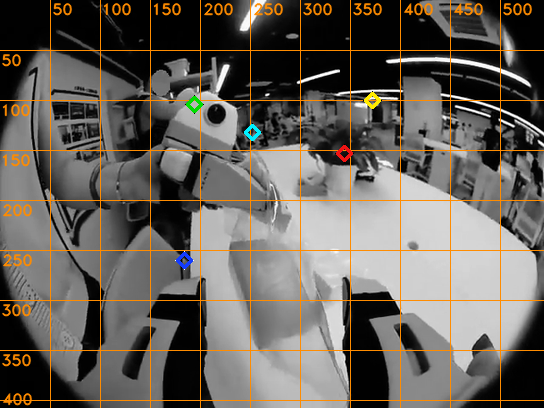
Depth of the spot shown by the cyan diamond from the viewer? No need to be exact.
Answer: 5.7 m
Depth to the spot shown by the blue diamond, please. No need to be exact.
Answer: 0.5 m
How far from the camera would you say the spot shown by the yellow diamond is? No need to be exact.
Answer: 4.3 m
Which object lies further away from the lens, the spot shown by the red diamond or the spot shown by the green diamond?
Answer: The spot shown by the red diamond
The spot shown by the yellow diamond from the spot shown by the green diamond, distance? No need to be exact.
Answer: 6.1 m
